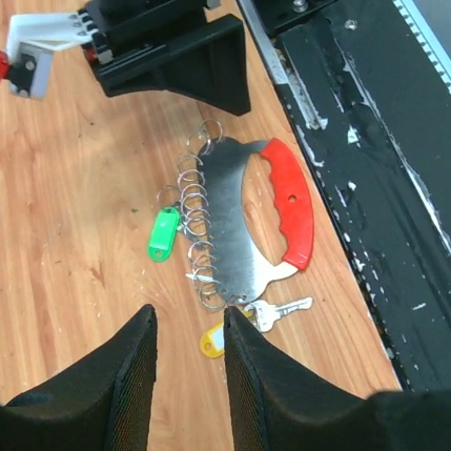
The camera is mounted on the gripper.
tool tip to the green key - 252mm
